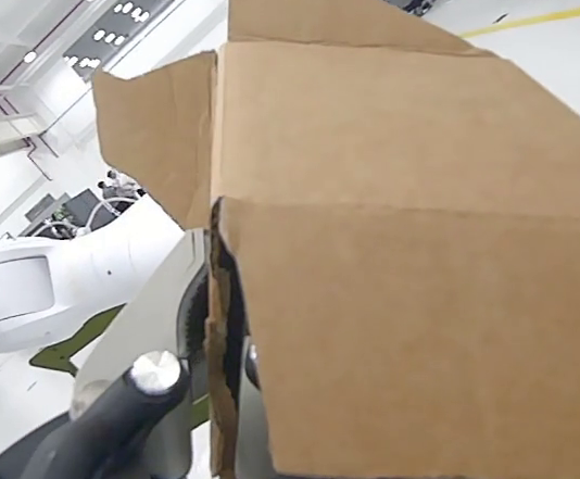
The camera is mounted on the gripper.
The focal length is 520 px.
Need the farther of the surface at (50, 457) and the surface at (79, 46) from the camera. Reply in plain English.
Between the surface at (50, 457) and the surface at (79, 46), the object deeper in the scene is the surface at (79, 46).
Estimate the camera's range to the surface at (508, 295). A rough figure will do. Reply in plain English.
The range from the camera to the surface at (508, 295) is 8 centimetres.
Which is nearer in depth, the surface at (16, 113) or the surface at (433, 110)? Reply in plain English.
Out of the surface at (16, 113) and the surface at (433, 110), closest to the camera is the surface at (433, 110).
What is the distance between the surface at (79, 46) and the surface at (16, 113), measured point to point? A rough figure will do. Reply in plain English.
Measured in 3D, the distance from the surface at (79, 46) to the surface at (16, 113) is 125 centimetres.
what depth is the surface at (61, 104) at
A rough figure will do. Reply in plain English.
The surface at (61, 104) has a depth from the camera of 636 centimetres.
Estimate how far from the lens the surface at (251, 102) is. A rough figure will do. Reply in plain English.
The z-distance from the camera to the surface at (251, 102) is 10 centimetres.
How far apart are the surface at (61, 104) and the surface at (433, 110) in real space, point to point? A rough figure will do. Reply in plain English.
The distance separating the surface at (61, 104) and the surface at (433, 110) is roughly 712 centimetres.
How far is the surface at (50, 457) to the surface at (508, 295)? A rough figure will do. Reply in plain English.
The real-world distance between the surface at (50, 457) and the surface at (508, 295) is approximately 7 centimetres.
